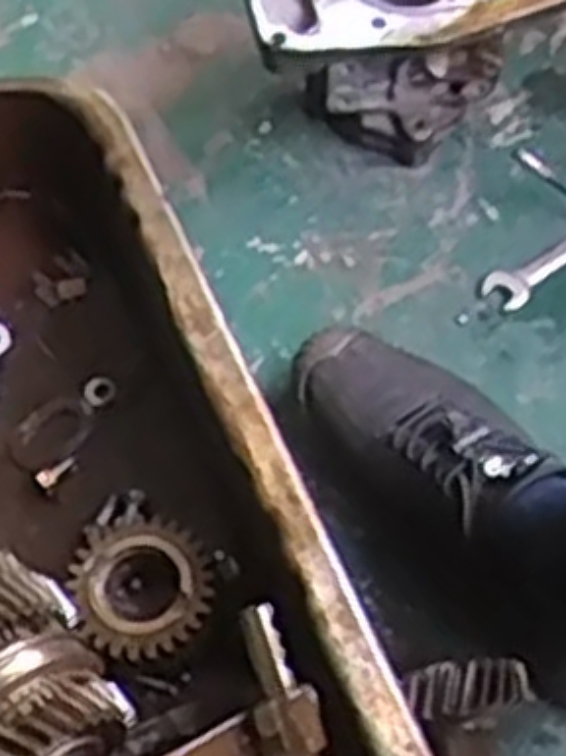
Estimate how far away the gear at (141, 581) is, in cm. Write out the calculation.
Edge pixels: (66, 585), (215, 586)
True span ≈ 7.8 cm
Span in the image = √((215 - 66)² + (586 - 585)²) = 149 px
Focal length ≈ 1400 px
Depth = focal length × true span / span in the image = 1400 × 7.8 / 149 = 73.3 cm
